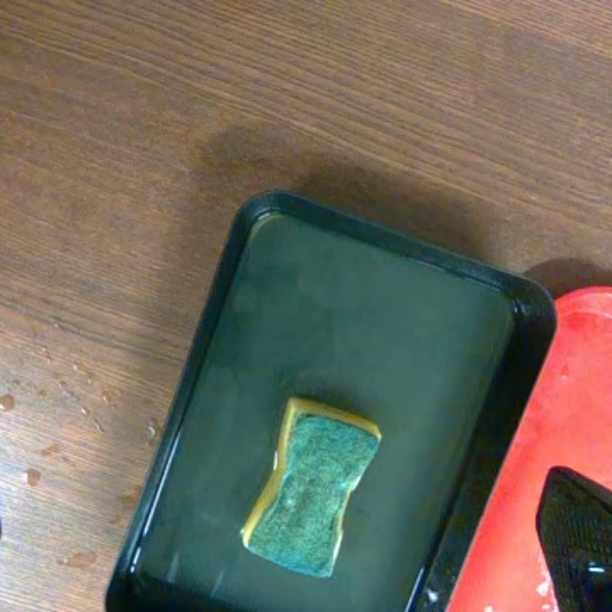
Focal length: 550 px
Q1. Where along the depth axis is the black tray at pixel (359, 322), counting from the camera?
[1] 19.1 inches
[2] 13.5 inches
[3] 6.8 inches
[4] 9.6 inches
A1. 2

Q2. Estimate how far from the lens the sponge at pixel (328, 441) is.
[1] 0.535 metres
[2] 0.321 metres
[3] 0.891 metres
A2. 2

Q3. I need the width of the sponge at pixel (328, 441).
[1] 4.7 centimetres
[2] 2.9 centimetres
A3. 1

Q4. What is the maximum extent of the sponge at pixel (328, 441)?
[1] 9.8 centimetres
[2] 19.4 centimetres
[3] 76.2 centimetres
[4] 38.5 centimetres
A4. 1

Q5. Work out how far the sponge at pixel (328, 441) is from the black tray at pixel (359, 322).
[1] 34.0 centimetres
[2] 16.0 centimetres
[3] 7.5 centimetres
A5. 3

